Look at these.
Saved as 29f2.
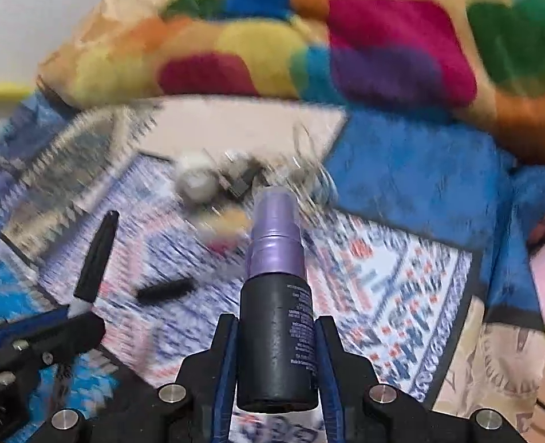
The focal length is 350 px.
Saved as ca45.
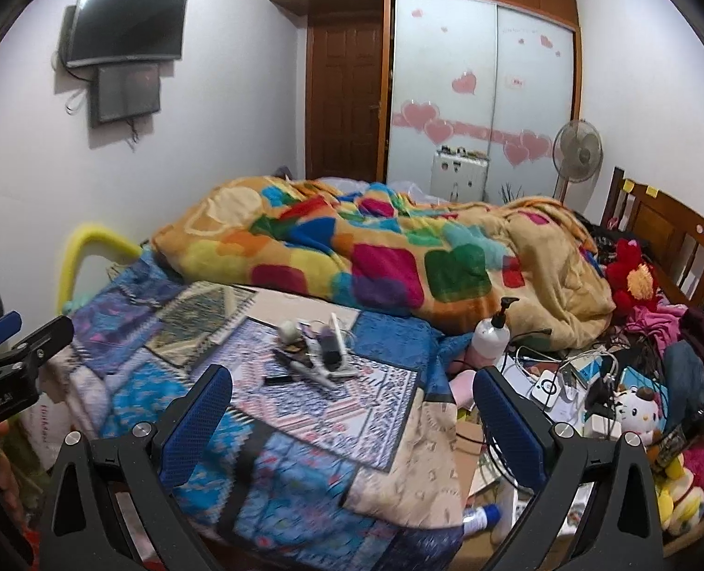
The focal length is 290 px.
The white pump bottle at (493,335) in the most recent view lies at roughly 471 mm from the camera.
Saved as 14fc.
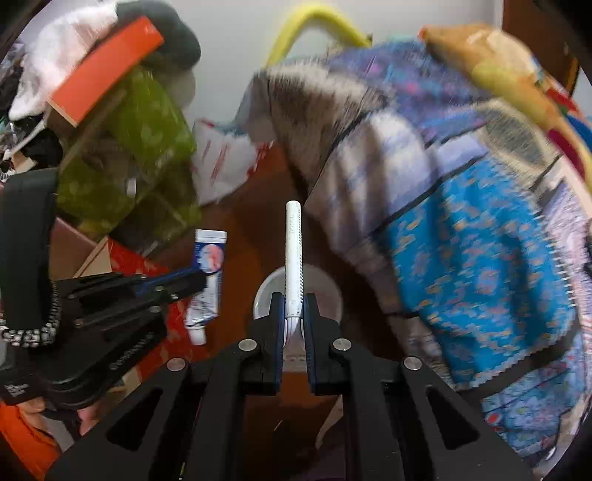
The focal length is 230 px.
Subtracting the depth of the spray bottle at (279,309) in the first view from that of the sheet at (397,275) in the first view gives 99 mm.
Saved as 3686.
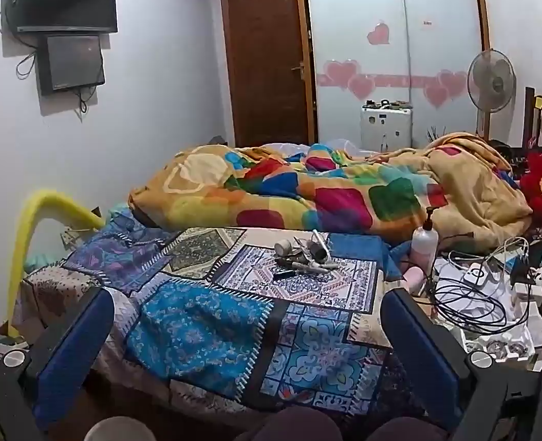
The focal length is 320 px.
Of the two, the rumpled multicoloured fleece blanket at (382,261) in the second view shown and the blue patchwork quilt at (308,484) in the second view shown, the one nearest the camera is the blue patchwork quilt.
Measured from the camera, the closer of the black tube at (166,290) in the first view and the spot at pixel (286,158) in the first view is the black tube at (166,290) in the first view.
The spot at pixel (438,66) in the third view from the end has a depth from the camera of 1586 mm.
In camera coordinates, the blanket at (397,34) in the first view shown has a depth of 306 mm.
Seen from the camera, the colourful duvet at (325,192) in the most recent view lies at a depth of 921 mm.
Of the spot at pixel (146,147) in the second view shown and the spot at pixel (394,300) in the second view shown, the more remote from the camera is the spot at pixel (146,147) in the second view shown.
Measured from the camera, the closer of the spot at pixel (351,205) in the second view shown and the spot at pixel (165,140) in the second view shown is the spot at pixel (351,205) in the second view shown.
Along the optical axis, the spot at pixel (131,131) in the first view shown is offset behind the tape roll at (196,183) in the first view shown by 120 mm.
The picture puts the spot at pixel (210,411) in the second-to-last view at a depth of 48 mm.
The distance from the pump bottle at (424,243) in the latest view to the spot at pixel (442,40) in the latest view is 2137 mm.
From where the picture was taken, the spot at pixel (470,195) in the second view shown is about 1690 mm away.
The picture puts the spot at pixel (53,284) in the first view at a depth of 276 mm.
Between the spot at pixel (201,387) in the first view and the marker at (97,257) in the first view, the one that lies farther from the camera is the marker at (97,257) in the first view.
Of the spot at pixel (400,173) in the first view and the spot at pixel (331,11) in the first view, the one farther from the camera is the spot at pixel (331,11) in the first view.
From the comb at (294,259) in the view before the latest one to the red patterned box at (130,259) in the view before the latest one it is 632 mm.
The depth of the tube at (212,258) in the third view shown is 189 mm.
